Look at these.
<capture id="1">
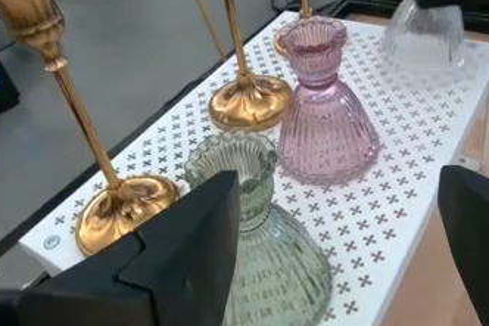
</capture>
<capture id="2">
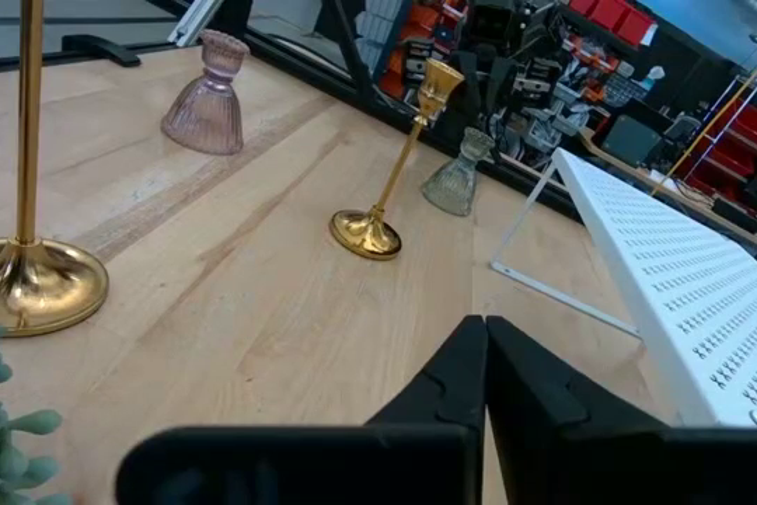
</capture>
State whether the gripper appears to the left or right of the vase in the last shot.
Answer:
right
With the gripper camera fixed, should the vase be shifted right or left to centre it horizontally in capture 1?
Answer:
left
